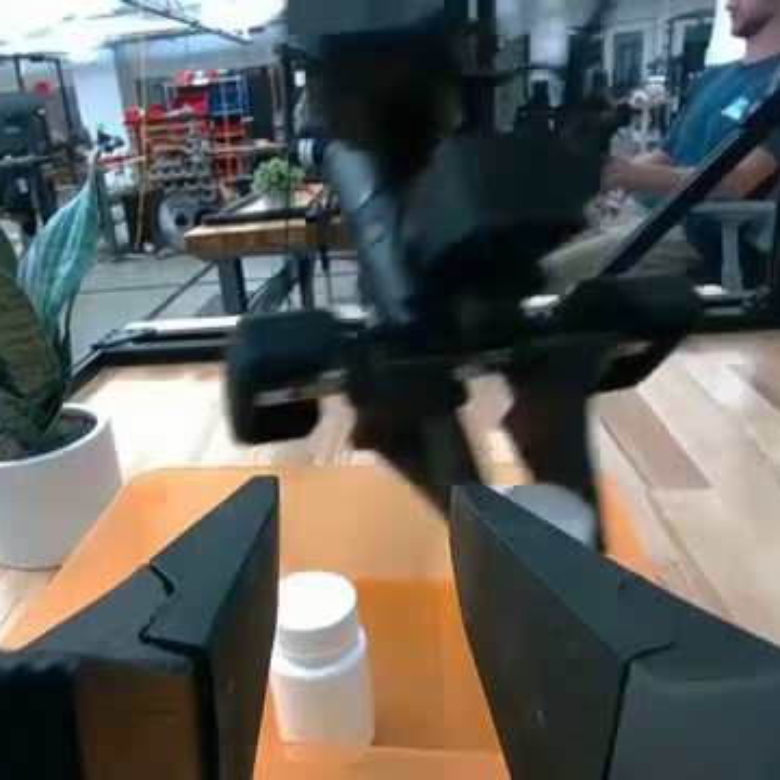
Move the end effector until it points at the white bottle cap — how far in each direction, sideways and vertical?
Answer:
Left 0.8 cm / down 11.7 cm
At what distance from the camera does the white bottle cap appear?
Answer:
28.1 cm
